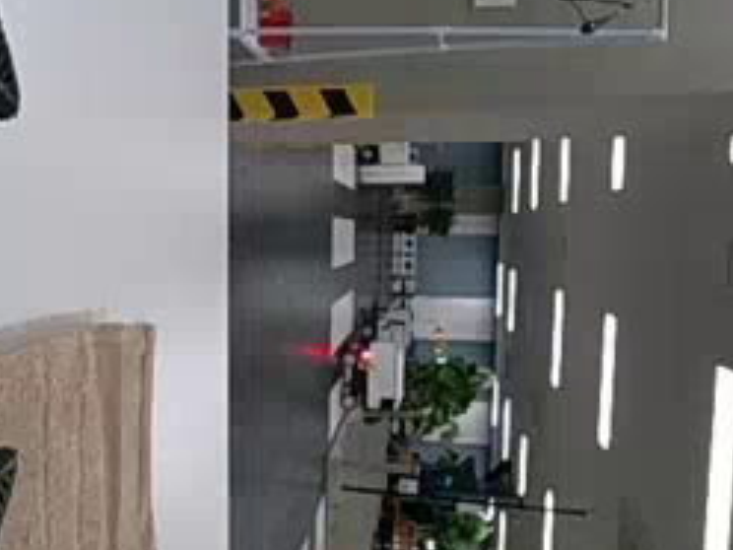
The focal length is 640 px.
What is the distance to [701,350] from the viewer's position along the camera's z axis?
4.405 meters

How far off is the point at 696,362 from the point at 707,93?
9.672 ft

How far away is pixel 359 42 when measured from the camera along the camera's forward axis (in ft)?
6.627

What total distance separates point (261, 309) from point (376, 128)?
1.789m

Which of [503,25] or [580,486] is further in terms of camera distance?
[580,486]

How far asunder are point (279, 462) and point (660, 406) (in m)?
2.868

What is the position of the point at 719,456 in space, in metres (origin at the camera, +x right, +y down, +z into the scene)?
(1.995, 1.044, 3.953)

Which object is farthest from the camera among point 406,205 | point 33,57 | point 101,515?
point 406,205

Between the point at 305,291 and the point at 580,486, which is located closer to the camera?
the point at 305,291

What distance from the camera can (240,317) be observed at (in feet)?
11.424

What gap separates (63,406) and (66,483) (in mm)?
40

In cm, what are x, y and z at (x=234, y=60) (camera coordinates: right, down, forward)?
(-42.9, -69.5, 203.9)

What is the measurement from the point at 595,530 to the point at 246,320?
4694 millimetres

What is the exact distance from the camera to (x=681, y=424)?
4694mm

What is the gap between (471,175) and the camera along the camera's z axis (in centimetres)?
1230.4

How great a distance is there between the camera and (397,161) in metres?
9.378

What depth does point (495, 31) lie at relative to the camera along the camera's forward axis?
1.760 metres

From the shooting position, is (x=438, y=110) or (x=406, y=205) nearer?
(x=438, y=110)

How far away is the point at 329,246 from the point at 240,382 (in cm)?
316.4

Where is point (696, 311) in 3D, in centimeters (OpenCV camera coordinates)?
(211.7, 24.3, 449.5)

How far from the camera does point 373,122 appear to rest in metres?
2.307

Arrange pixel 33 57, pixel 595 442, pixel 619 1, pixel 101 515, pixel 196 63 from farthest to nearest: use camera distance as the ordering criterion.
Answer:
1. pixel 595 442
2. pixel 619 1
3. pixel 196 63
4. pixel 101 515
5. pixel 33 57

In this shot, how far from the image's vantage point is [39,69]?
289 mm
